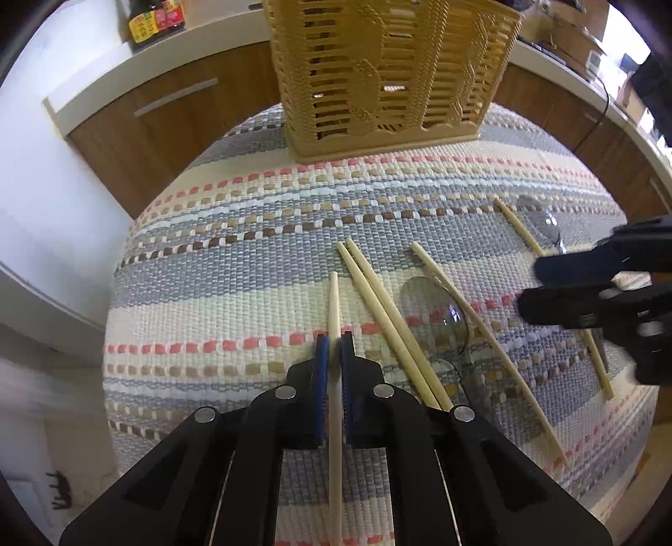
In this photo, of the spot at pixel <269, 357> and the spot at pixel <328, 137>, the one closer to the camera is the spot at pixel <269, 357>.
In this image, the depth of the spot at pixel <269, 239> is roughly 6.2 inches.
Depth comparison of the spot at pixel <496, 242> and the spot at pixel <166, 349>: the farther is the spot at pixel <496, 242>.
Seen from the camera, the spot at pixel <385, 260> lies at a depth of 5.9 inches.
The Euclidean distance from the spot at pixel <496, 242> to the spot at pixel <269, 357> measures 6.4 inches.
